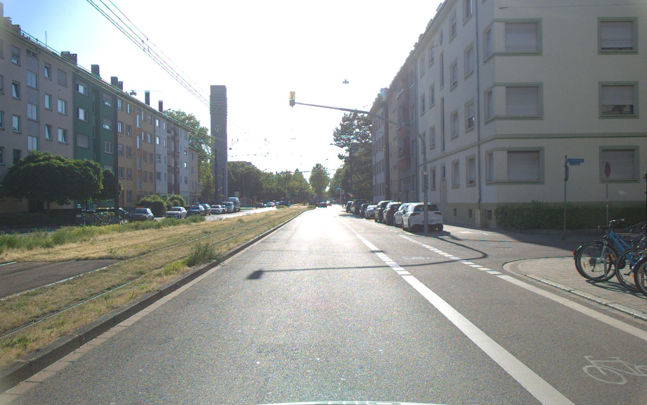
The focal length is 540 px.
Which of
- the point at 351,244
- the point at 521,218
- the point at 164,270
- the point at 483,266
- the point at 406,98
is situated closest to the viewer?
the point at 164,270

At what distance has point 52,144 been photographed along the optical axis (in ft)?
174

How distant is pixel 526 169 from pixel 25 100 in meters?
43.1

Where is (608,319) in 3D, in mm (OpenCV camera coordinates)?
(3672, 1506, 7144)

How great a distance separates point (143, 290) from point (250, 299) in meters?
1.92

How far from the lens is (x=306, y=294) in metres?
9.27

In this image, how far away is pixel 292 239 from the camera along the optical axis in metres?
22.7

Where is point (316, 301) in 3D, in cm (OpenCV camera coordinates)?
(-19, 152, 847)

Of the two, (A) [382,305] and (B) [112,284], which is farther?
(B) [112,284]

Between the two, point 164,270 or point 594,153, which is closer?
point 164,270

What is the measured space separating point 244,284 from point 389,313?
388cm

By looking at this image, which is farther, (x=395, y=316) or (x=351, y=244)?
(x=351, y=244)

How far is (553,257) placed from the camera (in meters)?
15.0

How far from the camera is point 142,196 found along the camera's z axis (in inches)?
2906

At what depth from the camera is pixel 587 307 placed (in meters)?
7.90

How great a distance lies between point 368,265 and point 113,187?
148ft

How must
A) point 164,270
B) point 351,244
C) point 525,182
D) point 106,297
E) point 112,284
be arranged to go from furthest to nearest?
point 525,182 → point 351,244 → point 164,270 → point 112,284 → point 106,297

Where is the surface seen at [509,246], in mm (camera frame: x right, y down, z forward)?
(6179, 1547, 18599)

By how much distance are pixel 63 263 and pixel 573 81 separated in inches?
972

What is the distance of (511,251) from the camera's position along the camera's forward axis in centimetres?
1689

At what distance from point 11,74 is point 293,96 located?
107 ft

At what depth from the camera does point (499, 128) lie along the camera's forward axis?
90.7 ft

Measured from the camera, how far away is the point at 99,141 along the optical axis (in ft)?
214
